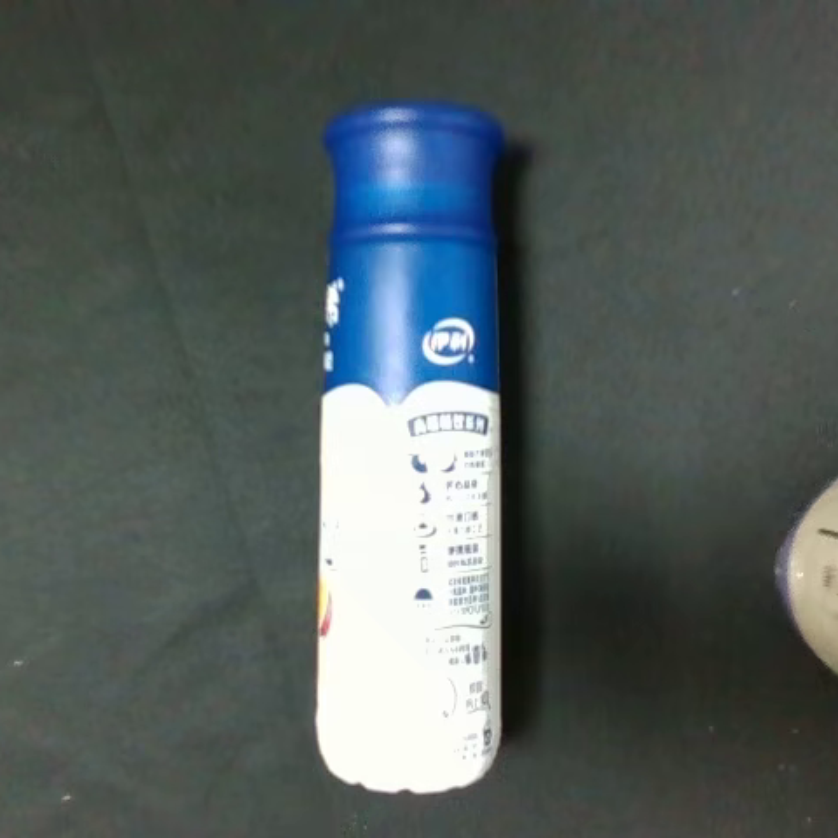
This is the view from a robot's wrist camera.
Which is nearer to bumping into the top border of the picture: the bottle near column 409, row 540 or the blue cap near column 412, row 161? the blue cap
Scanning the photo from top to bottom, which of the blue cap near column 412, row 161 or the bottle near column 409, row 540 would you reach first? the blue cap
